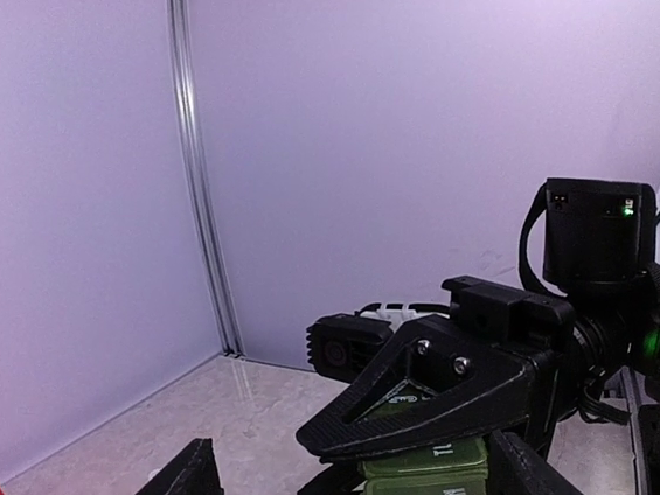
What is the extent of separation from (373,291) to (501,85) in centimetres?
36.9

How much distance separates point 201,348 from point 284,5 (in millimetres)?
657

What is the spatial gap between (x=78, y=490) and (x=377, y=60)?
28.15 inches

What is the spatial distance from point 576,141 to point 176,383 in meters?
0.728

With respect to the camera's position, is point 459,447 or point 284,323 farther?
point 284,323

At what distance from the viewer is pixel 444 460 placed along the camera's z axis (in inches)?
4.42

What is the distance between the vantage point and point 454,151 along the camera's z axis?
538mm

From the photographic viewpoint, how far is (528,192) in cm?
50.0

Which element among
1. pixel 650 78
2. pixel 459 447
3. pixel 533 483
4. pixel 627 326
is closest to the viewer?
pixel 533 483

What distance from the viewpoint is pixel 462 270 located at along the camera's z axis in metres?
0.575

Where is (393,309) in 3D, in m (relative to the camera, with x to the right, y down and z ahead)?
(0.035, 0.034, 0.225)

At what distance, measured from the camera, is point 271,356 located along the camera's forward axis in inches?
32.40

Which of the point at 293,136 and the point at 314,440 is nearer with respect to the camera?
the point at 314,440

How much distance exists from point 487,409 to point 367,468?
1.74 inches

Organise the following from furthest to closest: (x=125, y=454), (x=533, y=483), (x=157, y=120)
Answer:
(x=157, y=120)
(x=125, y=454)
(x=533, y=483)

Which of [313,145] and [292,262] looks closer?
[313,145]

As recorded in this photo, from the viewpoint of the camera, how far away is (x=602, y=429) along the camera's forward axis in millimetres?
370

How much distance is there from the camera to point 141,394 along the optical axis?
2.150 feet

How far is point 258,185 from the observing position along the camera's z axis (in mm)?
725

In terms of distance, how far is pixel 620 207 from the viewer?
168 mm

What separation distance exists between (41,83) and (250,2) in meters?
0.381

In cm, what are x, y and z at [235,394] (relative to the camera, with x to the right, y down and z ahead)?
(-15.2, 23.1, 61.7)

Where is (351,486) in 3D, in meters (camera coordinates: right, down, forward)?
(0.007, 0.085, 0.130)
